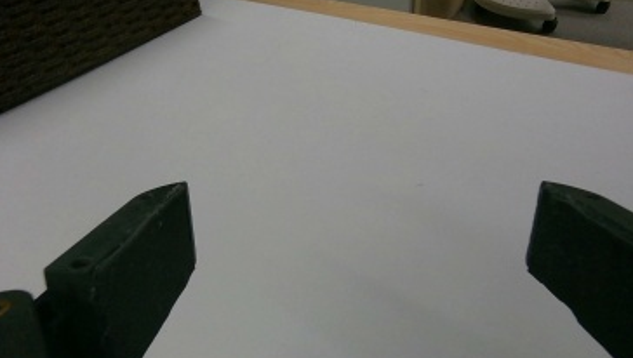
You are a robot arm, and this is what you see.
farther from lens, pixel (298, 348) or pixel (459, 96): Pixel (459, 96).
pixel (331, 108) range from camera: 13.4 in.
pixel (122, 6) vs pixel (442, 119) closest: Pixel (442, 119).
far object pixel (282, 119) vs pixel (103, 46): Pixel (103, 46).
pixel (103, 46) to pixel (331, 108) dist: 11.5 in.
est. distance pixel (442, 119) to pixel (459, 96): 1.5 in.
